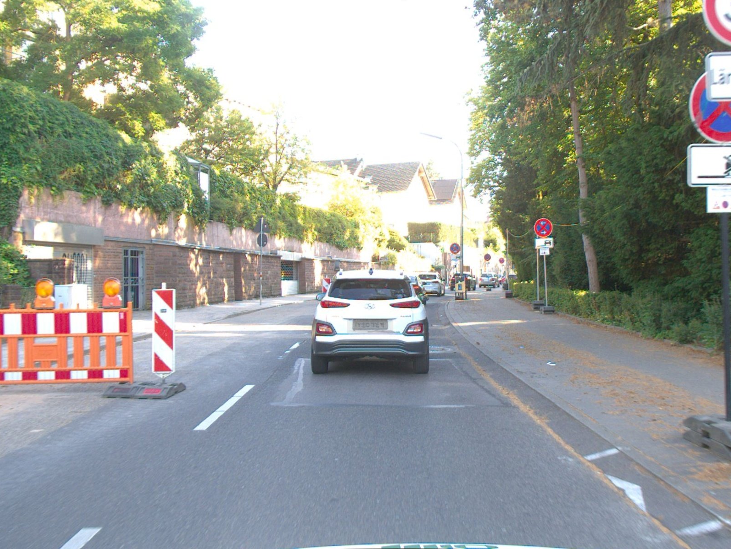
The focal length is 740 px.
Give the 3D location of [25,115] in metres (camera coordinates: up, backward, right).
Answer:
(4.13, -20.64, -9.28)

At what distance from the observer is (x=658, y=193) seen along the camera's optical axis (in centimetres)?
1360

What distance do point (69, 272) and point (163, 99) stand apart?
11.1 meters

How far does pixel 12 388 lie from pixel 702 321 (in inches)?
442

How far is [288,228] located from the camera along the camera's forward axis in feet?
157

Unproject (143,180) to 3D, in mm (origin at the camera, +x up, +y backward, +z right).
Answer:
(3182, -26734, -7921)

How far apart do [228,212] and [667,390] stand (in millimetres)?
30205

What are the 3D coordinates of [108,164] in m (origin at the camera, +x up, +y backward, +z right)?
(3.37, -24.20, -8.27)

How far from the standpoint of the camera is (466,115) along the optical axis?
191 ft

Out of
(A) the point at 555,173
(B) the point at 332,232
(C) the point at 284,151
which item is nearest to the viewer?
(A) the point at 555,173

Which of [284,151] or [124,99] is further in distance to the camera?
[284,151]

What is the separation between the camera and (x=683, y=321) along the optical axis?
13.7m

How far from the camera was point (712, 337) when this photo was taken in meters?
12.1

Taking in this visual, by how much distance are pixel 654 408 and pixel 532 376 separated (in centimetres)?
279

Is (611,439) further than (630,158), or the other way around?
(630,158)

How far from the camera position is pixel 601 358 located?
38.6 ft

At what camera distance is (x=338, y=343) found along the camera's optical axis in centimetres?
1053

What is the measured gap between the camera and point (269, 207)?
44.8 meters

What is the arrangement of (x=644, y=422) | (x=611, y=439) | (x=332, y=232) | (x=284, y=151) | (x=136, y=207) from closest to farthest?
(x=611, y=439) → (x=644, y=422) → (x=136, y=207) → (x=284, y=151) → (x=332, y=232)

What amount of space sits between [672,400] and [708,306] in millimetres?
4630

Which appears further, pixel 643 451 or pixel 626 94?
pixel 626 94

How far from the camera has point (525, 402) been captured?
28.7 feet

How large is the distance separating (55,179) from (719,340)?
1826 cm
